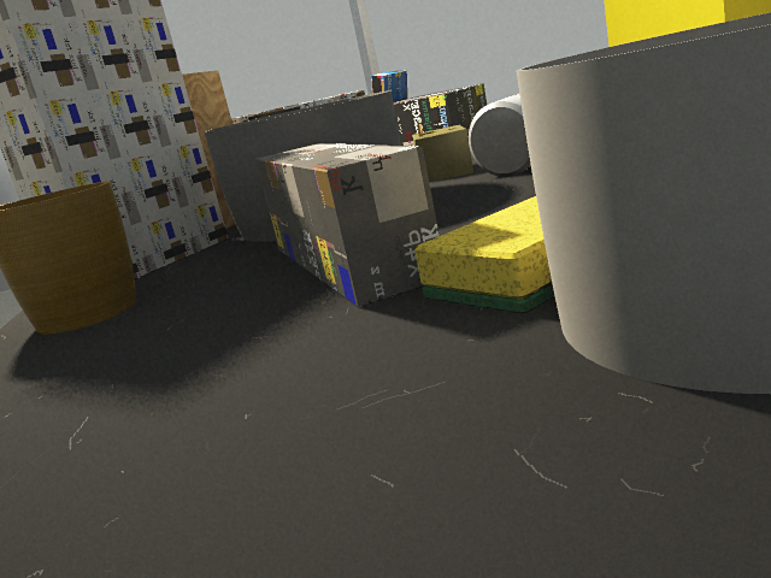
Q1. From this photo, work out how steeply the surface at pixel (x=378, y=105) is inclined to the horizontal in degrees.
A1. About 90°

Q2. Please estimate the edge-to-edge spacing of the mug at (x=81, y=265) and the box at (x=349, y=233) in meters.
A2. About 0.098 meters

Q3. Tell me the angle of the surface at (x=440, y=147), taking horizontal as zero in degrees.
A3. About 90°

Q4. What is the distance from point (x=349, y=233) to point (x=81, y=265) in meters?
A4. About 0.180 meters

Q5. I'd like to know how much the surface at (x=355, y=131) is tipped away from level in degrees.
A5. About 89°

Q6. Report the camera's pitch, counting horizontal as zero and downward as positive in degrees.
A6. About 17°

